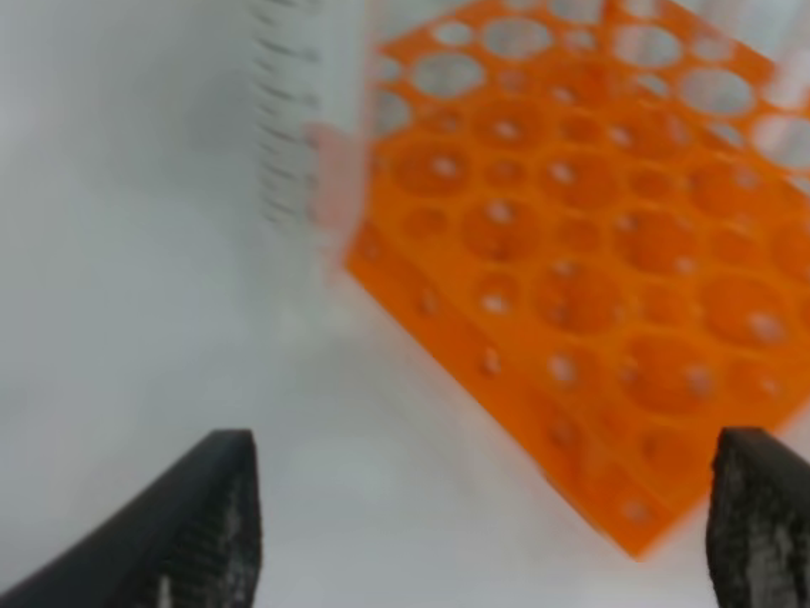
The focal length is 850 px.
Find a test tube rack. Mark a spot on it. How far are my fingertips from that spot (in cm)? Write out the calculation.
Where the fingertips would meet: at (486, 491), depth ≈ 12.0 cm
Test tube rack: at (634, 284), depth ≈ 28.6 cm
Ahead = object depth - fingertip depth = 28.6 - 12.0 = 16.6 cm
Right of the fingertips ≈ 5.6 cm
Down from the fingertips ≈ -2.6 cm
Total distance = √(ahead² + right² + down²) = √(16.6² + 5.6² + (-2.6)²) = 17.7 cm
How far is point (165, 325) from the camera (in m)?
0.328
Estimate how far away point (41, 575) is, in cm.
8.2
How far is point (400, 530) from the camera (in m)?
0.286
